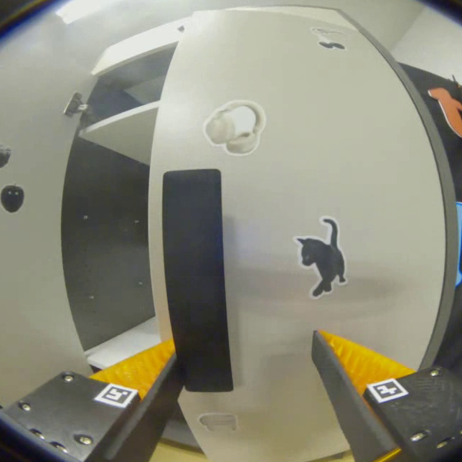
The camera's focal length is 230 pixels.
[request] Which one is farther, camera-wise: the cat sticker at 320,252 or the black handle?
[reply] The cat sticker
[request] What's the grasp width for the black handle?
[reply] Approximately 1.2 inches
